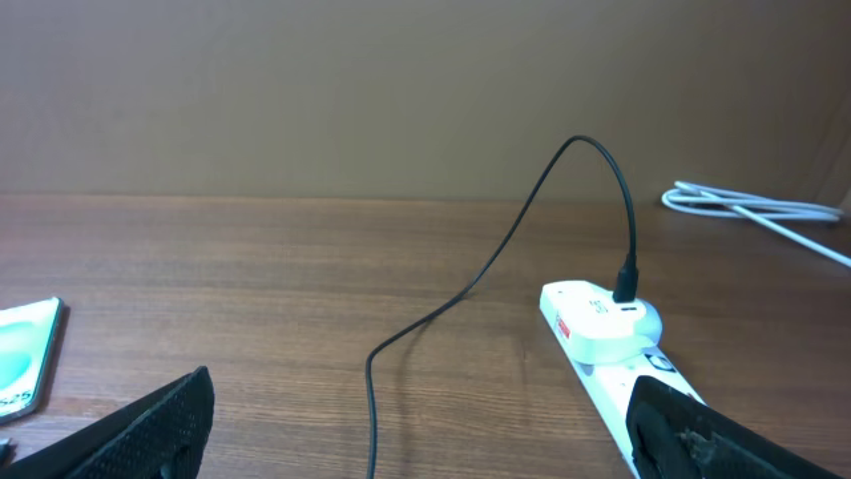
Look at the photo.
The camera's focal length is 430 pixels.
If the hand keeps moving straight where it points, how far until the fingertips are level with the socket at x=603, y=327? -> Roughly 17.3cm ahead of the tips.
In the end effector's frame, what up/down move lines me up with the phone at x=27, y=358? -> Move 15.2cm down.
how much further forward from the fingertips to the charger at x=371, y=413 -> That'd be 14.6cm.
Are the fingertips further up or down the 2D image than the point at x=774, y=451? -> In the 2D image, the fingertips appear further up.
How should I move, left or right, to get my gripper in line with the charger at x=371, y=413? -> My answer: left.
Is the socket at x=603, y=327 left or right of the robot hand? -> Going by the photo, right.
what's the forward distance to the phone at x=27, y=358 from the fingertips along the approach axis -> It's 18.9cm.
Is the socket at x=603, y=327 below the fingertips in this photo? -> No.
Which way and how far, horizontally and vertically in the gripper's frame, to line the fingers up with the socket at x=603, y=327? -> It's 12.4cm right and 10.9cm down.
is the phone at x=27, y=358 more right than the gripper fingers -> No.
